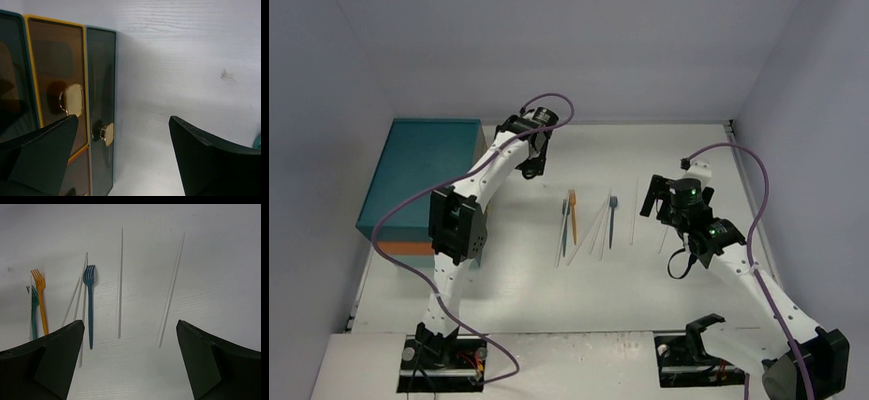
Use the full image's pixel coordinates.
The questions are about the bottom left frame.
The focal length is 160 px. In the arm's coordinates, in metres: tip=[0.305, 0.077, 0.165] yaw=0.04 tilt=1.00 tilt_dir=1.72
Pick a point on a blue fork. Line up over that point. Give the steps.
Blue fork: pixel (90, 308)
Going straight down, the gripper lands at: (145, 323)
Error right in the picture ≈ -0.113 m
Error up in the picture ≈ 0.031 m
Picture right, in the arm's axes = (cos(yaw), sin(yaw)) = (cos(0.04), sin(0.04)) = (0.999, 0.040)
Picture up, in the arm's axes = (-sin(yaw), cos(yaw)) = (-0.040, 0.999)
Move = error right × picture right + error up × picture up = -0.113 × (0.999, 0.040) + 0.031 × (-0.040, 0.999) = (-0.114, 0.026) m
New position = tip + move = (0.305, 0.077) + (-0.114, 0.026) = (0.191, 0.103) m
Length of the move = √((-0.114)² + 0.026²) = 0.117 m
Lined up to begin with (within 0.02 m)? 0.117 ≥ 0.02, so no
